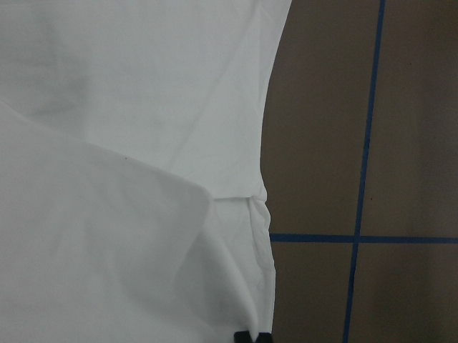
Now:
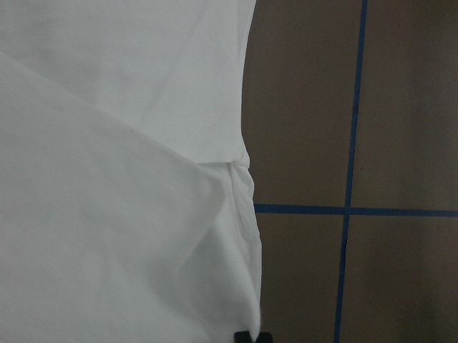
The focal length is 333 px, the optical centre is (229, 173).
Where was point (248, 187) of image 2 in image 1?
[265, 219]
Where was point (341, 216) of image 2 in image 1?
[351, 244]
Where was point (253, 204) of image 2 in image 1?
[269, 235]
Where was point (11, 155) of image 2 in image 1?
[62, 195]
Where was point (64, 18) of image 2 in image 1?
[109, 74]
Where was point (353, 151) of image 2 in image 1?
[363, 183]
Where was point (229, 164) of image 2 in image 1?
[248, 199]
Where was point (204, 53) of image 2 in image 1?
[228, 99]
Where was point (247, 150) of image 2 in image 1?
[265, 185]
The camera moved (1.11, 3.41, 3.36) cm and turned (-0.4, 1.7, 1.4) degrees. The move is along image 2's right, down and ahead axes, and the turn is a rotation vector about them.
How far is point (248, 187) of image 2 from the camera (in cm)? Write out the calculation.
Same point in image 1: (265, 219)
Lens distortion: small
Without the rotation = (265, 219) rotated by (0.4, -1.7, -1.4) degrees = (256, 216)
Disparity in y = 216 - 187 = 29 px
Pixels from centre = 216 - 173 = 43 px
Depth = (focal length · move down - pixels from centre · move ahead) / disparity = (333 · 3.41 - 43 · 3.36) / 29 = (1135.53 - 144.48) / 29 = 991.05 / 29 = 34.2 cm
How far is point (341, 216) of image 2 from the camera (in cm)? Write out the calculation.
Same point in image 1: (351, 244)
Lens distortion: small
Without the rotation = (351, 244) rotated by (0.4, -1.7, -1.4) degrees = (341, 238)
Disparity in y = 238 - 216 = 22 px
Pixels from centre = 238 - 173 = 65 px
Depth = (focal length · move down - pixels from centre · move ahead) / disparity = (333 · 3.41 - 65 · 3.36) / 22 = (1135.53 - 218.4) / 22 = 917.13 / 22 = 41.7 cm
